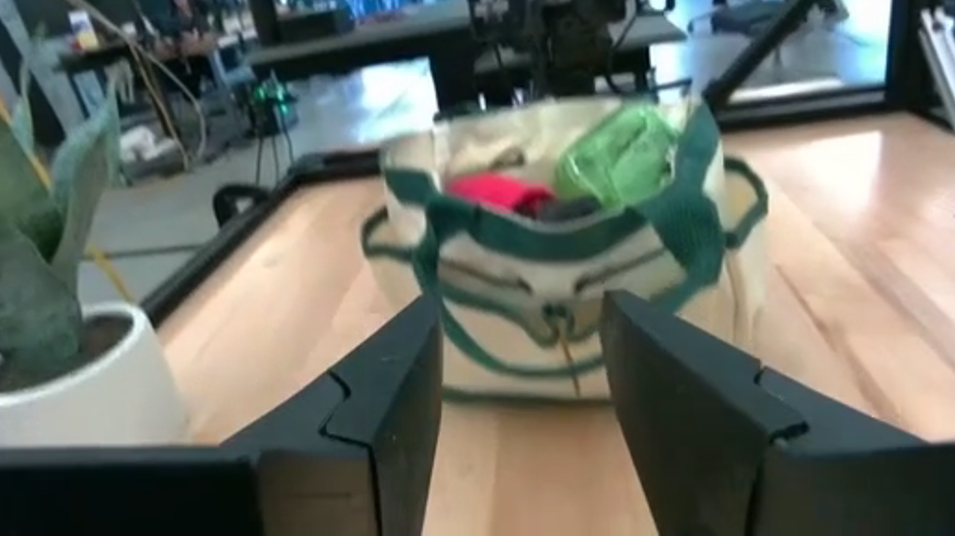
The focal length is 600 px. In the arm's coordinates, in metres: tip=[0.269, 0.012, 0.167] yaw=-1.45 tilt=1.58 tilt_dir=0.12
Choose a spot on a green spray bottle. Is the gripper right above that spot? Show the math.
Green spray bottle: pixel (622, 149)
Going straight down, the gripper lands: below the picture
Error right in the picture ≈ 0.067 m
Error up in the picture ≈ 0.204 m
Picture right, in the arm's axes = (cos(yaw), sin(yaw)) = (cos(-1.45), sin(-1.45)) = (0.121, -0.993)
Picture up, in the arm's axes = (-sin(yaw), cos(yaw)) = (0.993, 0.121)
Move = error right × picture right + error up × picture up = 0.067 × (0.121, -0.993) + 0.204 × (0.993, 0.121) = (0.211, -0.042) m
Target = tip + move = (0.269, 0.012) + (0.211, -0.042) = (0.480, -0.030) m
Length of the move = √(0.211² + (-0.042)²) = 0.215 m
Lined up (within 0.02 m)? 0.215 ≥ 0.02, so no
